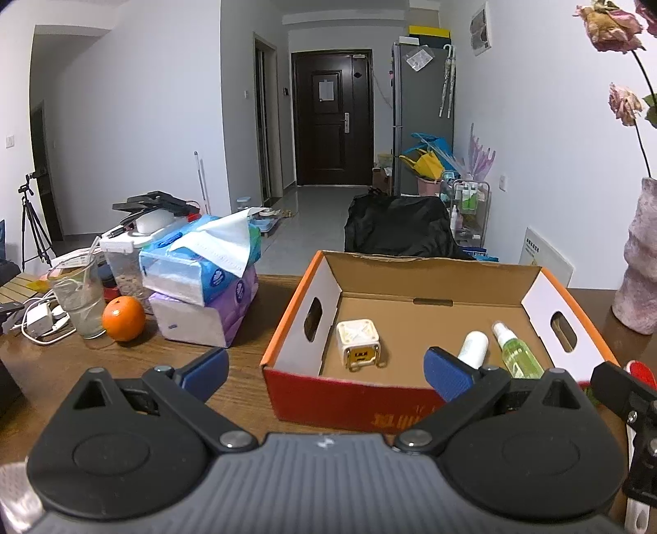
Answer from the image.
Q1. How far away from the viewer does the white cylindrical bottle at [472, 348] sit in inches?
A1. 11.5 inches.

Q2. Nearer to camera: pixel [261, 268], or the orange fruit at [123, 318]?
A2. The orange fruit at [123, 318].

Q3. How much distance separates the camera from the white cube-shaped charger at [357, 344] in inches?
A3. 11.9 inches.

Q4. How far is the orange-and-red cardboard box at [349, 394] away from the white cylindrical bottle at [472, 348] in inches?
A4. 6.2 inches.

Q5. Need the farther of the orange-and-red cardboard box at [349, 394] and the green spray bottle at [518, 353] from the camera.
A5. The green spray bottle.

